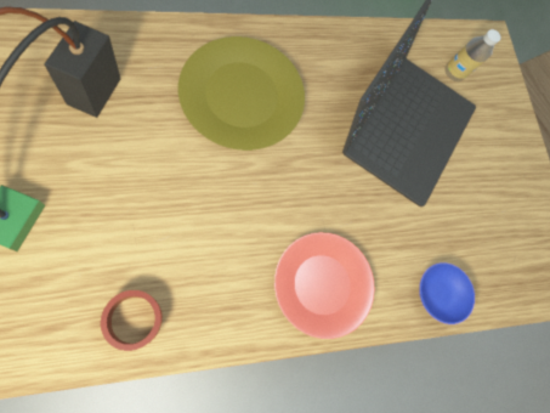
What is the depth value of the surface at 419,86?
Close to 97.4 centimeters.
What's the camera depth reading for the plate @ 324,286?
The depth is 81.8 centimeters.
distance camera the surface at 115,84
Roughly 82.9 centimeters from the viewpoint.
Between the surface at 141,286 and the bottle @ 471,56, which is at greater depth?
the bottle @ 471,56
